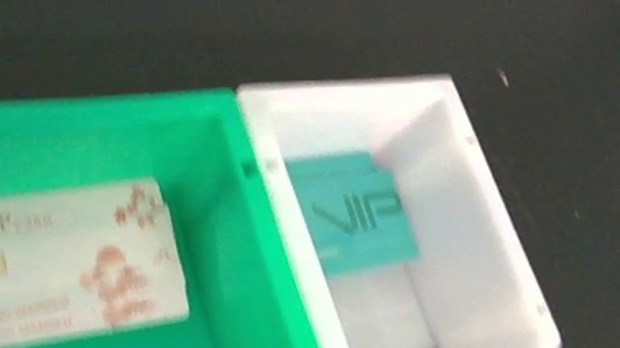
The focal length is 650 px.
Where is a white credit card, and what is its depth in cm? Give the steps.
Location: (64, 263)
Edge pixels: (56, 192), (81, 336)
Size in pixels = sqrt((81 - 56)^2 + (336 - 192)^2) = 146 px
Actual size ≈ 6.3 cm
Depth = focal length * actual size / size in pixels = 650 * 6.3 / 146 = 28.0 cm
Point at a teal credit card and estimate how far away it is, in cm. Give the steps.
Location: (351, 201)
Edge pixels: (334, 156), (373, 267)
Size in pixels = sqrt((373 - 334)^2 + (267 - 156)^2) = 118 px
Actual size ≈ 6.3 cm
Depth = focal length * actual size / size in pixels = 650 * 6.3 / 118 = 34.7 cm
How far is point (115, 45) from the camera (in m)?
0.338
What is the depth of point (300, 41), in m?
0.397
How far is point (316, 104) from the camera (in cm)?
28.4
